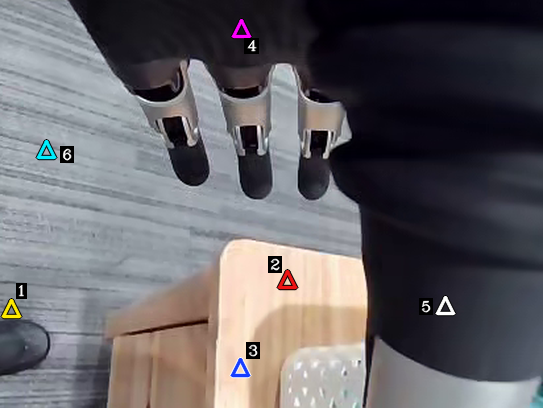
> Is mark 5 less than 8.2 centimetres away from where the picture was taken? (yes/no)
yes
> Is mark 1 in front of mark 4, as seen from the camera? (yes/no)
no
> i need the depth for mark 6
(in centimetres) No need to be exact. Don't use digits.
sixty-seven centimetres
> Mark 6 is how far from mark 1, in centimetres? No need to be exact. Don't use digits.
twenty-four centimetres
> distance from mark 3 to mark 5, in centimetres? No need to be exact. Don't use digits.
twenty centimetres
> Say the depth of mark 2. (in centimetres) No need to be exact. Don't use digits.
twenty-four centimetres
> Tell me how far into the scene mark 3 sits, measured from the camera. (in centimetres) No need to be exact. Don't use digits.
twenty-three centimetres
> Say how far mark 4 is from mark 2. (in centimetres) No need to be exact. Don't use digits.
nineteen centimetres
